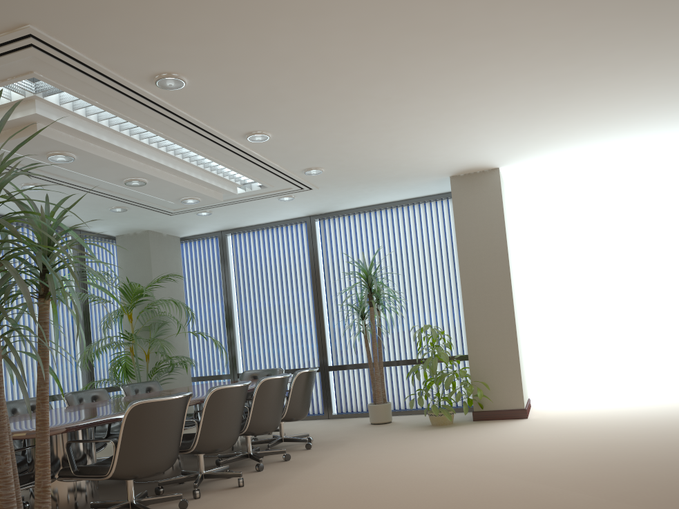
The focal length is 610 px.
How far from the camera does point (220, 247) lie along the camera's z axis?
9.69 meters

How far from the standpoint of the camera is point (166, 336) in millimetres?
9140

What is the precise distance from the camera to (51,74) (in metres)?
4.16

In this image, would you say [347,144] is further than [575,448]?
Yes

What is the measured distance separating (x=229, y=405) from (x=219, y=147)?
243 centimetres

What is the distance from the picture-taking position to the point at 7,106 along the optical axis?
4.56m

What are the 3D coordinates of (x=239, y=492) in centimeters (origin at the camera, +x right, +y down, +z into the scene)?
(-79, 188, 467)

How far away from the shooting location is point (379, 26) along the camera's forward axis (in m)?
3.95

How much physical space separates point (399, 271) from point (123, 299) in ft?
12.7

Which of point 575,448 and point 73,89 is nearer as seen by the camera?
point 73,89

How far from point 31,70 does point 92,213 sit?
4033 millimetres

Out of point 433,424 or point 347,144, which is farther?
point 433,424

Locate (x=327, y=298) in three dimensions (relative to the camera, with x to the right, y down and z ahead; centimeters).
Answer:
(-19, 66, 916)

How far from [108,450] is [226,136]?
459cm

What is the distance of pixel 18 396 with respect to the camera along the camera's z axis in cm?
743

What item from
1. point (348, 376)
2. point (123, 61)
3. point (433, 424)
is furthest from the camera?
point (348, 376)

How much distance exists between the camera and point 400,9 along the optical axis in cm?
378

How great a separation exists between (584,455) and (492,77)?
3.12 meters

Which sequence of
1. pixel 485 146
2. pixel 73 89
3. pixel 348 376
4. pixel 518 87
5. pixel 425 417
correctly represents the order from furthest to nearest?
1. pixel 348 376
2. pixel 425 417
3. pixel 485 146
4. pixel 518 87
5. pixel 73 89

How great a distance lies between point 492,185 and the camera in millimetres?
7528

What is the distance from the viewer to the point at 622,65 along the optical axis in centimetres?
487

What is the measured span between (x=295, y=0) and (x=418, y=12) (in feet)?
2.50

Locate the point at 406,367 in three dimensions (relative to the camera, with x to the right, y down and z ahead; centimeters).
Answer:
(96, 163, 864)
